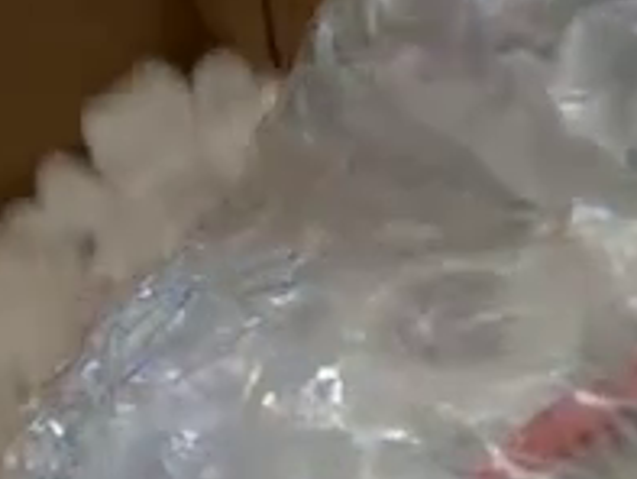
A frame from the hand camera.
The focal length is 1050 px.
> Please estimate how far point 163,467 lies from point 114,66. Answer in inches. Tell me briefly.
About 9.0 inches.
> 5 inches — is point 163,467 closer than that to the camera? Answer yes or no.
Yes
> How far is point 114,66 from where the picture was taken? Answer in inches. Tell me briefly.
It's roughly 11.1 inches from the lens.
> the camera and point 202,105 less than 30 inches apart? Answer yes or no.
Yes
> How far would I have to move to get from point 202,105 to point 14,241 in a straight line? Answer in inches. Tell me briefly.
Estimated: 2.5 inches.
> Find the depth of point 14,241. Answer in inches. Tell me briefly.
About 11.0 inches.
